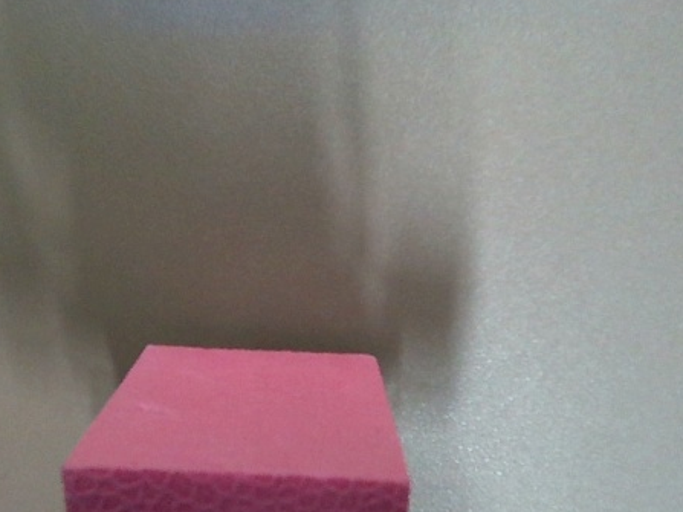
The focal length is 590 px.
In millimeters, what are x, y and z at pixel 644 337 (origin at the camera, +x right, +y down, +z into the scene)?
(79, 22, 161)

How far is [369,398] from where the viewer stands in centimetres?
13.3

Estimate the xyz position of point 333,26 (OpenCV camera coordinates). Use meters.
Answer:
(-0.002, -0.056, 0.148)

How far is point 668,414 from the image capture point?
166mm

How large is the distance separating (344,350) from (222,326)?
3.5 cm

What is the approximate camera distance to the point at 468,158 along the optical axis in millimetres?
154

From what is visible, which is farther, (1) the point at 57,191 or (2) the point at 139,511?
(1) the point at 57,191

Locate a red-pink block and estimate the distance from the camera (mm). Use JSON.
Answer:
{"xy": [240, 456], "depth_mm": 105}

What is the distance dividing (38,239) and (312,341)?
0.272 feet

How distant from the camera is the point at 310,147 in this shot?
0.506 feet

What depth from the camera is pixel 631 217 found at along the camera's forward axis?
15.5 cm

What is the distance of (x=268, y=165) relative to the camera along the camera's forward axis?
15.6cm

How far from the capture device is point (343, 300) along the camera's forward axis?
162 millimetres

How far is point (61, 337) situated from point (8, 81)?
7.2 cm

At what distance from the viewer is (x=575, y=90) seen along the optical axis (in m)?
0.150

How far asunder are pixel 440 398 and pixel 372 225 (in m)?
0.053

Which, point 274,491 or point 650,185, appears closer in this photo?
point 274,491
